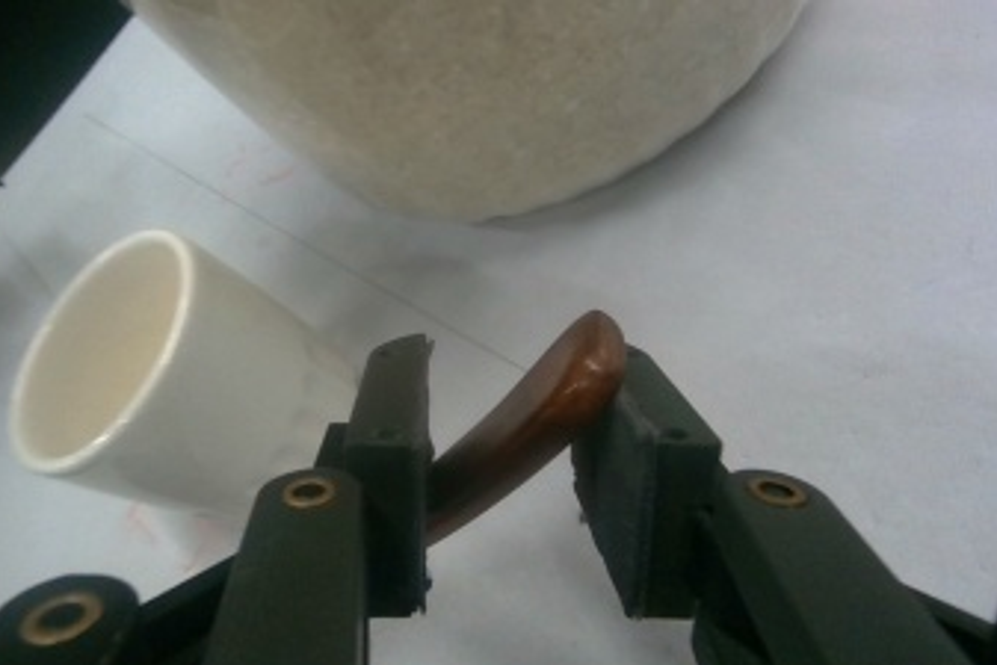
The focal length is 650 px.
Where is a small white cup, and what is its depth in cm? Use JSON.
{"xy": [181, 391], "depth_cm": 13.6}
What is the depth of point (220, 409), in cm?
14.4
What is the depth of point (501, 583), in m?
0.15
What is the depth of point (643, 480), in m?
0.07
